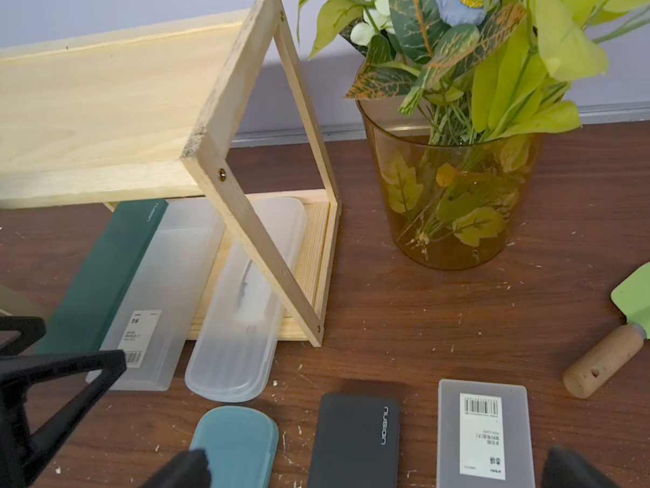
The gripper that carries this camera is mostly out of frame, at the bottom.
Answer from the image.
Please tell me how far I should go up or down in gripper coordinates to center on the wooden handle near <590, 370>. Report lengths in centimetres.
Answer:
In gripper coordinates, the vertical correction needed to align with the wooden handle near <590, 370> is 11.2 centimetres down.
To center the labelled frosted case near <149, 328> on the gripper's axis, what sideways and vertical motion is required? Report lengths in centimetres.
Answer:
It's 21.7 centimetres left and 13.3 centimetres down in the gripper's frame.
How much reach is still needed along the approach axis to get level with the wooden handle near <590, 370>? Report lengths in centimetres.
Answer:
Around 16.4 centimetres forward.
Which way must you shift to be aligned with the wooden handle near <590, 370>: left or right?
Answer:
Right, judging by the image.
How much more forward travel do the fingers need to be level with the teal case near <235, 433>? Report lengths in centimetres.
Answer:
Close to 16.6 centimetres.
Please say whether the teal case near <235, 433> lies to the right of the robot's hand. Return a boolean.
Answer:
false
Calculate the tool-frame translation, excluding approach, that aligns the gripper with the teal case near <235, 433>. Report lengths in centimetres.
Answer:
Aligning the claw with the teal case near <235, 433> in the gripper's frame takes 11.3 centimetres left and 18.6 centimetres down.
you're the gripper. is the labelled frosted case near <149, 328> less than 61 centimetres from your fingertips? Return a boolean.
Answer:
true
